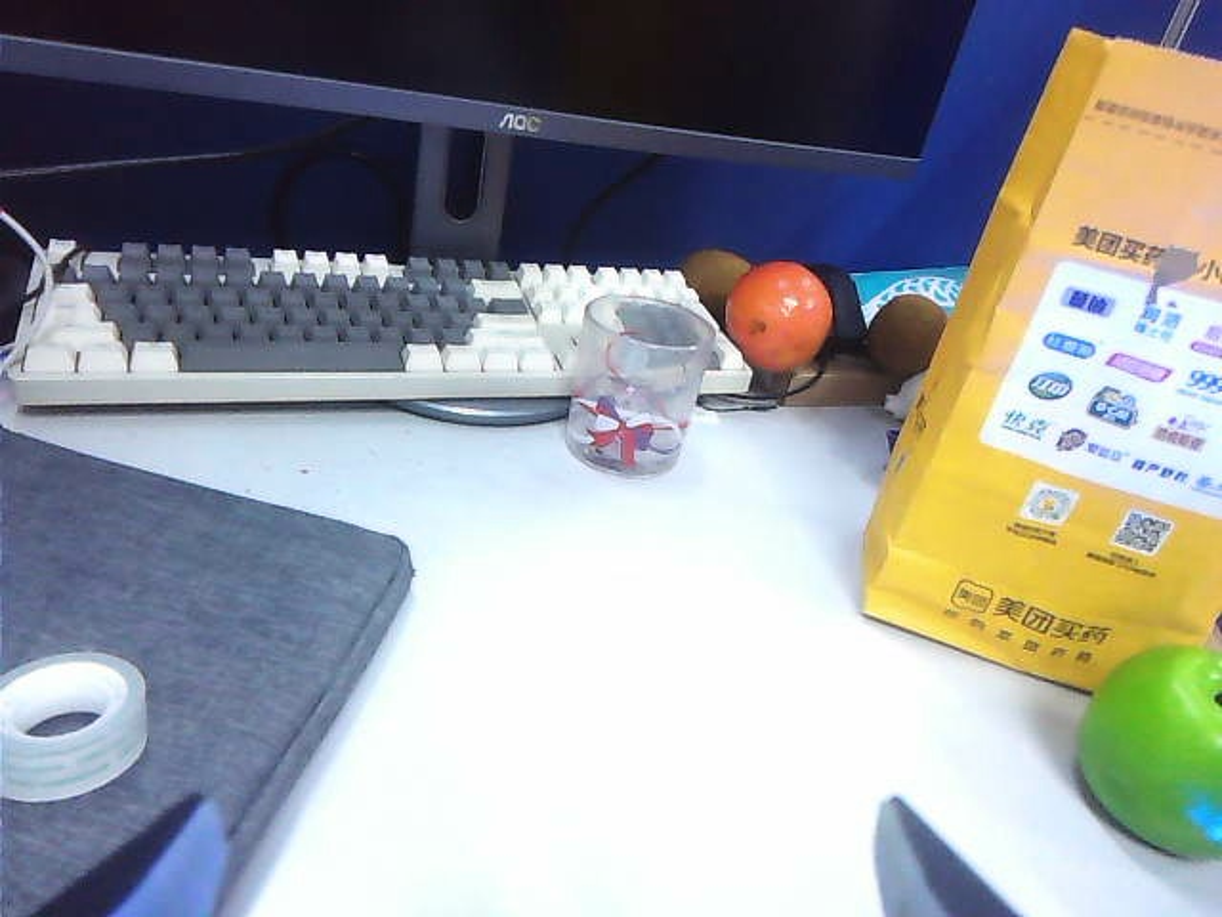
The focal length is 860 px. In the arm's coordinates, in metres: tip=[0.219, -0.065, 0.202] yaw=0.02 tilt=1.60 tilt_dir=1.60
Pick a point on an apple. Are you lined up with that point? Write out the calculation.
Apple: at (1154, 746)
Spot straight below the gripper: below the image
Error right in the image: about 0.236 m
Error up in the image: about 0.186 m
Image right, in the arm's axes = (cos(yaw), sin(yaw)) = (cos(0.02), sin(0.02)) = (1.000, 0.020)
Image up, in the arm's axes = (-sin(yaw), cos(yaw)) = (-0.020, 1.000)
Move = error right * image right + error up * image up = 0.236 * (1.000, 0.020) + 0.186 * (-0.020, 1.000) = (0.232, 0.191) m
Target = tip + move = (0.219, -0.065) + (0.232, 0.191) = (0.451, 0.126) m
Length of the move = sqrt(0.232^2 + 0.191^2) = 0.301 m
Lined up (within 0.02 m)? 0.301 >= 0.02, so no
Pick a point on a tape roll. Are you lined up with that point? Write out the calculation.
Tape roll: at (69, 723)
Spot straight below the gripper: below the image
Error right in the image: about -0.149 m
Error up in the image: about 0.139 m
Image right, in the arm's axes = (cos(yaw), sin(yaw)) = (cos(0.02), sin(0.02)) = (1.000, 0.020)
Image up, in the arm's axes = (-sin(yaw), cos(yaw)) = (-0.020, 1.000)
Move = error right * image right + error up * image up = -0.149 * (1.000, 0.020) + 0.139 * (-0.020, 1.000) = (-0.152, 0.136) m
Target = tip + move = (0.219, -0.065) + (-0.152, 0.136) = (0.067, 0.071) m
Length of the move = sqrt((-0.152)^2 + 0.136^2) = 0.204 m
Lined up (within 0.02 m)? 0.204 >= 0.02, so no
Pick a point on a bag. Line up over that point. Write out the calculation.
Bag: at (1068, 383)
Spot straight below the gripper: below the image
Error right in the image: about 0.199 m
Error up in the image: about 0.276 m
Image right, in the arm's axes = (cos(yaw), sin(yaw)) = (cos(0.02), sin(0.02)) = (1.000, 0.020)
Image up, in the arm's axes = (-sin(yaw), cos(yaw)) = (-0.020, 1.000)
Move = error right * image right + error up * image up = 0.199 * (1.000, 0.020) + 0.276 * (-0.020, 1.000) = (0.193, 0.280) m
Target = tip + move = (0.219, -0.065) + (0.193, 0.280) = (0.412, 0.215) m
Length of the move = sqrt(0.193^2 + 0.280^2) = 0.340 m
Lined up already (within 0.02 m)? 0.340 >= 0.02, so no
